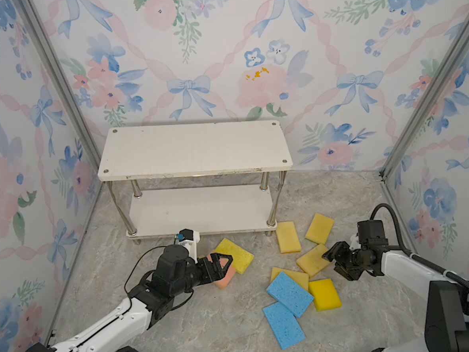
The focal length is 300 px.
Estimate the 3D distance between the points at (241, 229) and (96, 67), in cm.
68.7
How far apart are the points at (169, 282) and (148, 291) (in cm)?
4.7
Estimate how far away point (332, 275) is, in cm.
95.2
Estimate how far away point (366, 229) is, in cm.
77.5
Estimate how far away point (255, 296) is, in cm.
90.4
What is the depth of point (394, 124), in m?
1.090
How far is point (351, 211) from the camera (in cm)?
111.7
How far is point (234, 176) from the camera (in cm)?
122.5
